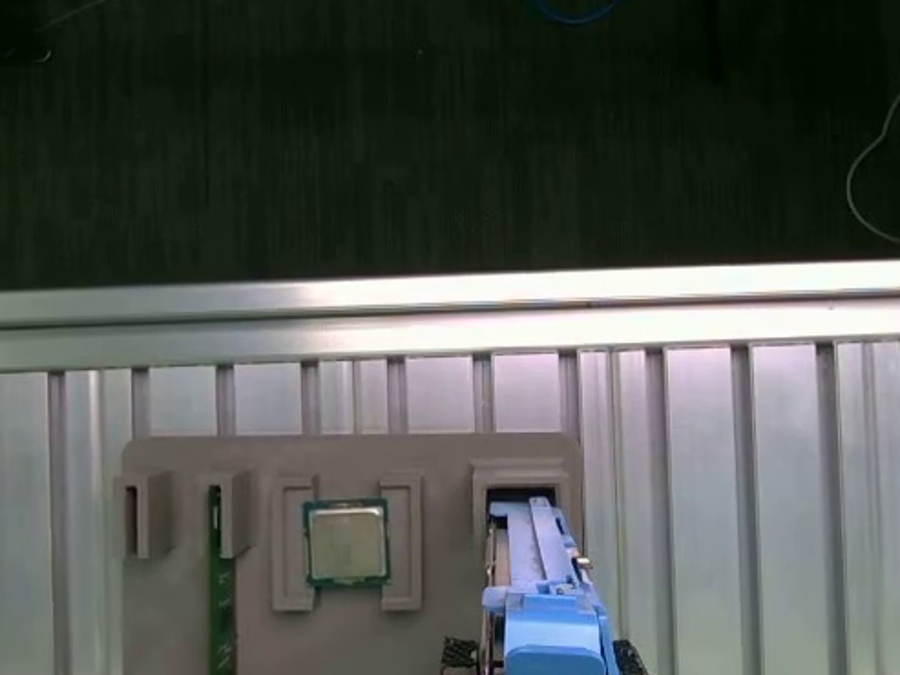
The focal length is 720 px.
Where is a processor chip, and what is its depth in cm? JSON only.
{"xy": [349, 542], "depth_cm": 31.1}
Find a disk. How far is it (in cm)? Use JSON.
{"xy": [552, 657], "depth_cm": 12.5}
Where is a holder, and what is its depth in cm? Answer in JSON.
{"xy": [440, 462], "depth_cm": 32.3}
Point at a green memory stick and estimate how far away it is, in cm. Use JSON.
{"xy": [219, 621], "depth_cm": 30.6}
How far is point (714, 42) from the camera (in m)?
1.171
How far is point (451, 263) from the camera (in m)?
1.157
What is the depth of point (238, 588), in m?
0.320
